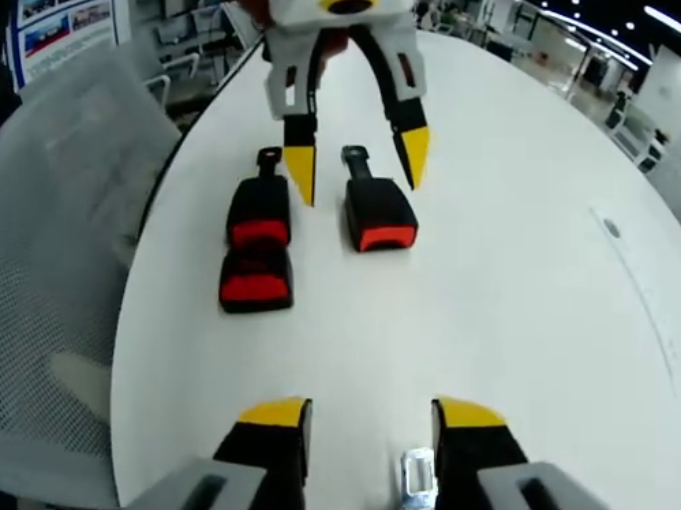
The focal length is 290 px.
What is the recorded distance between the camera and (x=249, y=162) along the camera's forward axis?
302 mm

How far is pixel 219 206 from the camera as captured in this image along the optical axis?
0.846 feet

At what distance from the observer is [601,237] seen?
275 mm

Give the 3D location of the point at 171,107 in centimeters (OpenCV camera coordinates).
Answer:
(-104.9, -92.7, 139.1)

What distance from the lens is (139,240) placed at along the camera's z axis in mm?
231

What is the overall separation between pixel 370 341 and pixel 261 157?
0.229 meters

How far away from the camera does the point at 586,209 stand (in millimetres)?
309

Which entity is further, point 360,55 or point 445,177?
point 360,55

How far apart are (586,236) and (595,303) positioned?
0.107 m

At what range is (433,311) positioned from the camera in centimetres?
20.2

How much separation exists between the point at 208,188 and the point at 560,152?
58.9cm

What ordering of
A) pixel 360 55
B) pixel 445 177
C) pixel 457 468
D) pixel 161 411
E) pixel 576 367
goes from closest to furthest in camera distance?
pixel 457 468
pixel 161 411
pixel 576 367
pixel 445 177
pixel 360 55

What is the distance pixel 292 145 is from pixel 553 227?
0.299 metres

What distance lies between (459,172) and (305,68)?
0.754 ft

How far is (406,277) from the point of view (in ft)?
0.717

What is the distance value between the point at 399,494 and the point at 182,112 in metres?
1.956

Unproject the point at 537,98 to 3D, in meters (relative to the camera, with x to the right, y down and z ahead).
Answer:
(0.589, -0.497, 0.639)

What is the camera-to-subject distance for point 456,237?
248 millimetres

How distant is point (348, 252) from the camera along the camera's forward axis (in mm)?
230

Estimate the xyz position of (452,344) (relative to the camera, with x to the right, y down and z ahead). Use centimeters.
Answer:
(7.9, 6.3, 18.6)

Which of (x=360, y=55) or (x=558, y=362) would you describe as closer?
(x=558, y=362)

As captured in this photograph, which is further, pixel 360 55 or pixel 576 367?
pixel 360 55

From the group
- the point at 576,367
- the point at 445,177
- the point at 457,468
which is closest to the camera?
the point at 457,468
